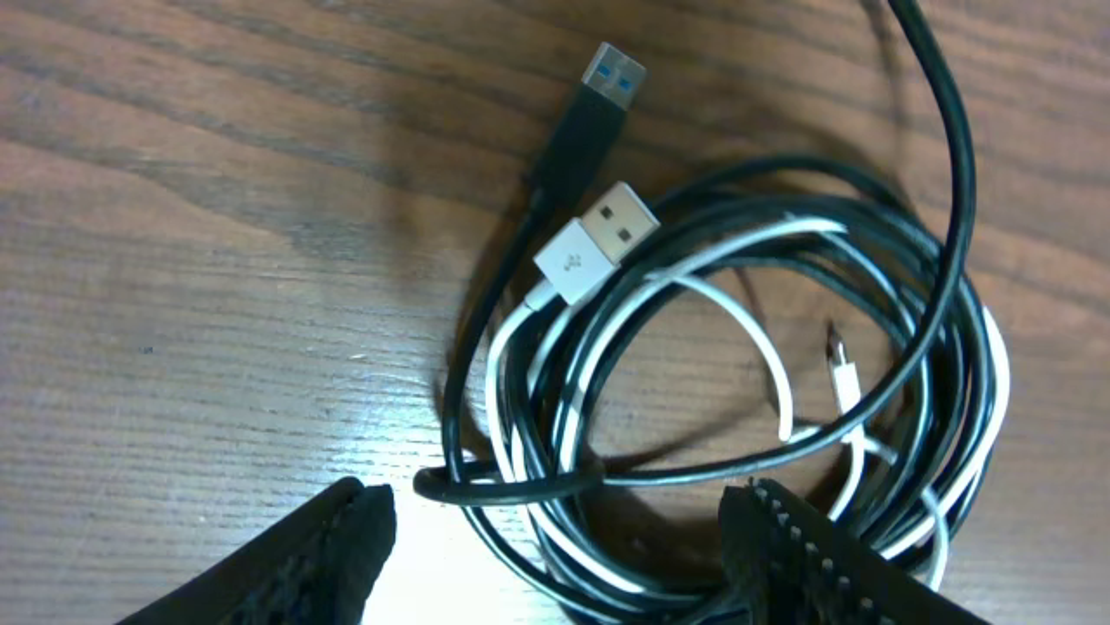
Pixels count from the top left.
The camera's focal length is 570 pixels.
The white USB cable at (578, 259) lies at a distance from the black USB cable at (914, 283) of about 0.098 m.
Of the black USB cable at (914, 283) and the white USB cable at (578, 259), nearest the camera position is the white USB cable.
